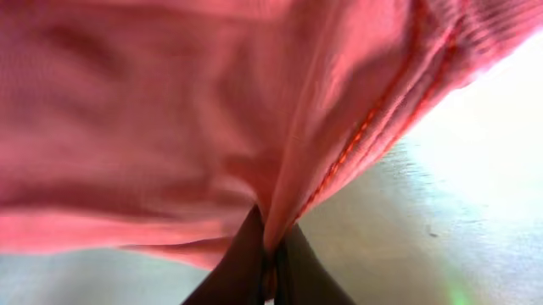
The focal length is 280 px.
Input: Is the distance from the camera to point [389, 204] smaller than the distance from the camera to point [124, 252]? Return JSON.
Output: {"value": true}
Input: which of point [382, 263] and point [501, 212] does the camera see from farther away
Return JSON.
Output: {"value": "point [382, 263]"}
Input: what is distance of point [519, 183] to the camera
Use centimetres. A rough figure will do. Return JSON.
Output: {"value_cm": 11}
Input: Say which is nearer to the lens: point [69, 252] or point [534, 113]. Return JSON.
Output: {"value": "point [534, 113]"}
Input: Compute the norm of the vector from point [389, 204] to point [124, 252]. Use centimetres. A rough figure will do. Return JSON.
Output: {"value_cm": 15}
